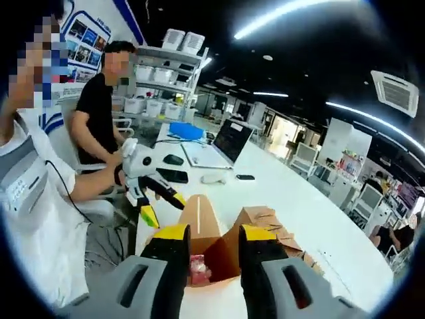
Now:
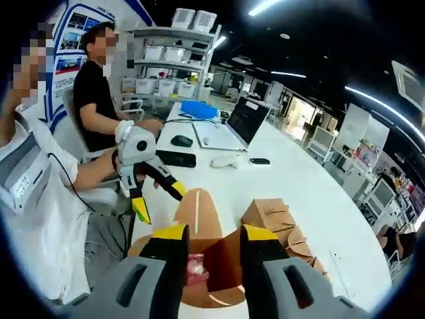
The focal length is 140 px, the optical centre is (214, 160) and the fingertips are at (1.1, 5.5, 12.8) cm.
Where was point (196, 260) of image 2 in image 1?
[198, 260]
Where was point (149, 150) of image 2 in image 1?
[153, 165]
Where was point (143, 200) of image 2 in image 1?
[151, 207]
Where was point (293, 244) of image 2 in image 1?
[282, 239]
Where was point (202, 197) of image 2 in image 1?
[202, 202]
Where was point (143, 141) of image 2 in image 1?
[148, 157]
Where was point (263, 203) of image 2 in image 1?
[252, 210]
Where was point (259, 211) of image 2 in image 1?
[249, 216]
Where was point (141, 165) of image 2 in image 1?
[143, 179]
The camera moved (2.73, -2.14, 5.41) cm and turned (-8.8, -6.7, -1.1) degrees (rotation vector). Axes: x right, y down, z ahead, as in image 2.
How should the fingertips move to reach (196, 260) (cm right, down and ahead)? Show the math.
In image 1: (198, 260)
Lens distortion: large, but it mostly cancels out here
Without the rotation = (198, 260) rotated by (8.8, 6.7, 1.1) degrees = (214, 230)
Parallax in y = 230 - 260 = -30 px
Pixels from centre = 230 - 160 = 70 px
Depth = (focal length × move down - pixels from centre × move ahead) / parallax = (140 × (-2.14) - 70 × 5.41) / (-30) = (-299.6 - 378.7) / (-30) = -678.3 / (-30) = 22.6 cm
Right of the camera ≈ -3.7 cm
Down from the camera ≈ 20.0 cm
From the fingertips = (right, down, depth) - fingertips = (-3.7, 20.0, 22.6) - (1.1, 5.5, 12.8) = (-4.8, 14.5, 9.8) cm
If I closed now, would that point be between the fingertips? no
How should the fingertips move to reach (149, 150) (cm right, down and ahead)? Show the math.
In image 1: (153, 165)
Lens distortion: too large to triangulate
Depth ≈ 25.9 cm
Right of the camera ≈ -13.2 cm
Down from the camera ≈ -2.0 cm
From the fingertips = (right, down, depth) - fingertips = (-13.2, -2.0, 25.9) - (1.1, 5.5, 12.8) = (-14.3, -7.5, 13.1) cm
If I closed now, would that point be between the fingertips? no
